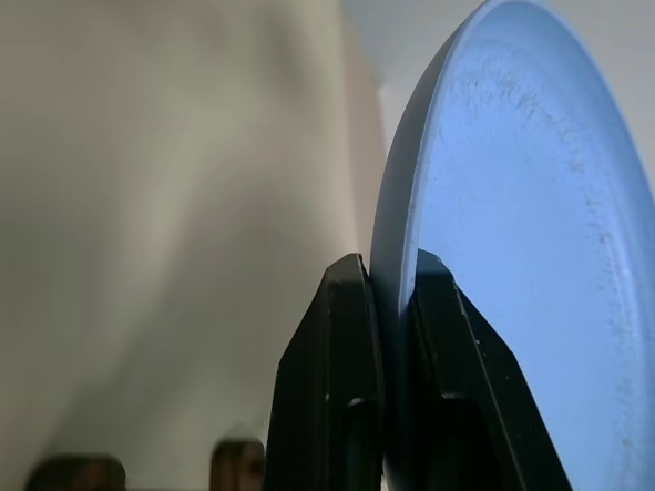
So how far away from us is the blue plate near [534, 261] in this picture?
About 16 cm.
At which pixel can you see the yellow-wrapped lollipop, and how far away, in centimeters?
I can't tell, because I don't see any yellow-wrapped lollipop.
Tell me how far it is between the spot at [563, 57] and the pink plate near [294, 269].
The camera can't see the pink plate from here.
